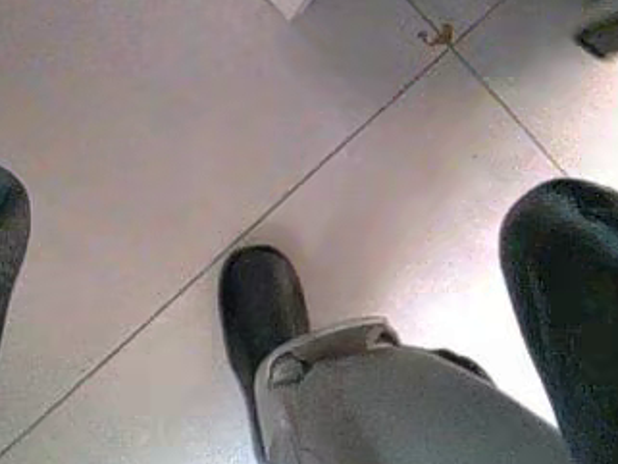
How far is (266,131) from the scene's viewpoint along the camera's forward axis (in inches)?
24.82

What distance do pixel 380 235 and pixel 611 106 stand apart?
0.219m

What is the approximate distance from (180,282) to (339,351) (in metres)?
0.280

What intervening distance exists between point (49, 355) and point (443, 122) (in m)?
0.372

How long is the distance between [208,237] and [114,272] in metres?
0.081

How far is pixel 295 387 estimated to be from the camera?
0.346 m

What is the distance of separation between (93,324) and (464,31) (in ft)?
1.258

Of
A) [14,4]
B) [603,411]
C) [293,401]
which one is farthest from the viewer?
[14,4]

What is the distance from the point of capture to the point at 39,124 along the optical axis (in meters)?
0.605

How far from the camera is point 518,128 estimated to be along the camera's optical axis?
2.165 feet

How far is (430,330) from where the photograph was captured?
0.667 meters

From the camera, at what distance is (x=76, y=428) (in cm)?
63.0

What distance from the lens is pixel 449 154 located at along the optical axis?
0.655 m

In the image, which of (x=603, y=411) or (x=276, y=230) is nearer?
(x=603, y=411)

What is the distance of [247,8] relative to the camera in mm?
616

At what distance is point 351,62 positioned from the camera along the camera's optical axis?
0.633m

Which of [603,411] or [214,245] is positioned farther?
[214,245]

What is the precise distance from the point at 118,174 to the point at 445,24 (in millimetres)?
292

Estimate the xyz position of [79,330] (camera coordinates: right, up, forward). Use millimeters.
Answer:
(-185, -79, 624)

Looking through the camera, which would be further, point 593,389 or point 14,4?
point 14,4

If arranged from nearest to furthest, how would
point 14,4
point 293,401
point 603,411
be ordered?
point 603,411 → point 293,401 → point 14,4

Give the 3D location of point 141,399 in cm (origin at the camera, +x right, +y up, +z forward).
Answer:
(-13.6, -13.5, 63.6)

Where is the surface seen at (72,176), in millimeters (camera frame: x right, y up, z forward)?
(-190, 45, 612)
